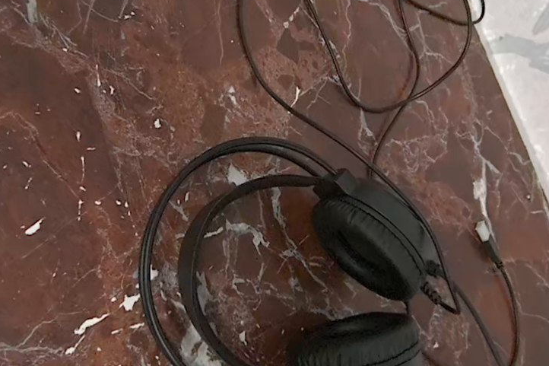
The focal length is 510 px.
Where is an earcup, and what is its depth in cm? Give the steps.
Location: (357, 346)
Edges: (289, 359), (417, 334)
Size in the image = √((417 - 289)² + (359 - 334)²) = 130 px
Actual size ≈ 9.3 cm
Distance = focal length × actual size / size in the image = 510 × 9.3 / 130 = 36.5 cm
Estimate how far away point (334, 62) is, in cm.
50.9
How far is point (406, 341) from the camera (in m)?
0.36
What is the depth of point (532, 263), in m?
0.58
